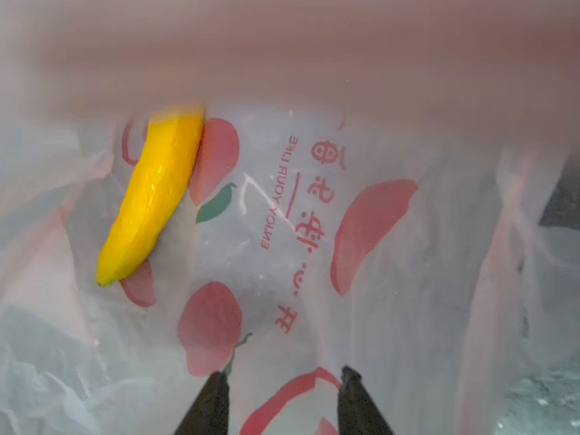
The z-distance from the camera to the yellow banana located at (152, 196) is 220 mm.
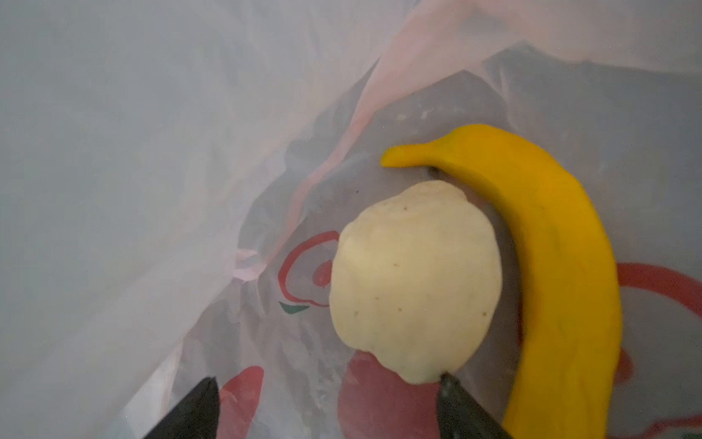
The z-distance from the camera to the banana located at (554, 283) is 116 mm.
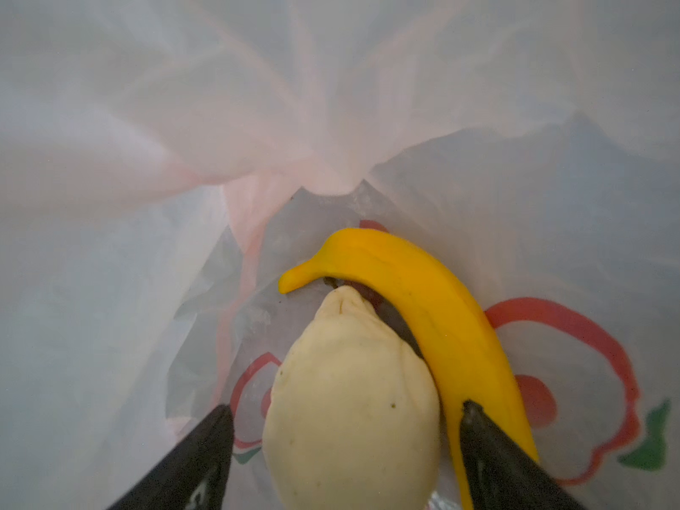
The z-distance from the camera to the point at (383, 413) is 94 mm.
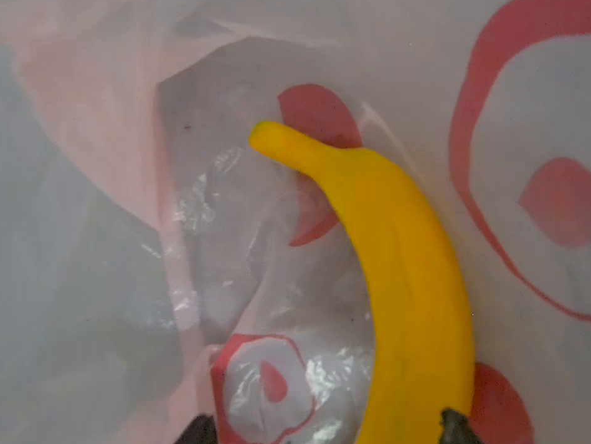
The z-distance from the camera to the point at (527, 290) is 123 mm.
